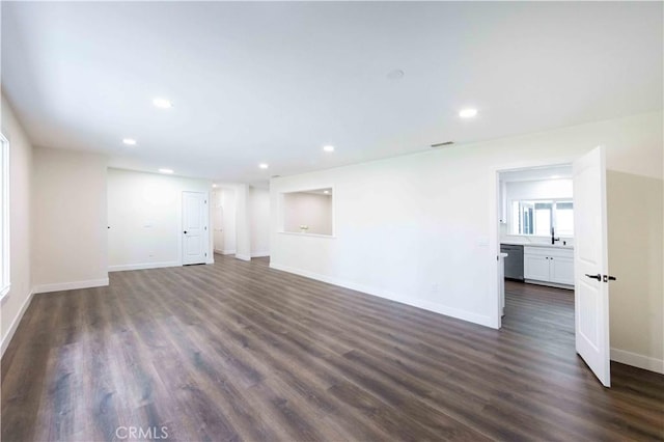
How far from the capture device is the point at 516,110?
286cm

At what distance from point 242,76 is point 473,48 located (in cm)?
170

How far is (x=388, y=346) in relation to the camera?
319 cm

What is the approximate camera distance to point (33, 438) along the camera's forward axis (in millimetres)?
1804

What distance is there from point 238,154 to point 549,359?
513cm

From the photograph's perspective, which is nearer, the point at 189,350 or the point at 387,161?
the point at 189,350

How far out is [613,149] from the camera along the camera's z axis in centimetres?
302

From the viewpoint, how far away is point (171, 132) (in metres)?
3.79

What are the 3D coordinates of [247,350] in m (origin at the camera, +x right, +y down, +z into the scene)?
(-0.91, 1.39, 3.06)

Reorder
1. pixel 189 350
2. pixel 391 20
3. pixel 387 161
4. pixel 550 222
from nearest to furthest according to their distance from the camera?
pixel 391 20, pixel 189 350, pixel 387 161, pixel 550 222

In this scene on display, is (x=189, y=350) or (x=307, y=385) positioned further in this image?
(x=189, y=350)

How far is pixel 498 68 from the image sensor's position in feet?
6.94

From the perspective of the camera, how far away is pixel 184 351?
119 inches

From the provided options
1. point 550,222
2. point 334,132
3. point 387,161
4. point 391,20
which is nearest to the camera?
point 391,20

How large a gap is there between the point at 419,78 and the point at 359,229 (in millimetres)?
3674

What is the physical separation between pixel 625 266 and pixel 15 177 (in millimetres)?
6913

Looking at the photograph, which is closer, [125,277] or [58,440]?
[58,440]

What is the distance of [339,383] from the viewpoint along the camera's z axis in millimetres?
2471

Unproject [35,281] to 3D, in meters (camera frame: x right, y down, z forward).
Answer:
(-5.29, 1.08, 5.10)

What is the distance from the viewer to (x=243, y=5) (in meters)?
1.53

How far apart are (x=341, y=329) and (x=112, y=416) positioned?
2.35 m

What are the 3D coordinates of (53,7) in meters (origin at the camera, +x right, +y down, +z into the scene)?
(-1.53, -1.17, 1.56)

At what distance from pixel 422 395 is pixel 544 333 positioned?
7.51 feet
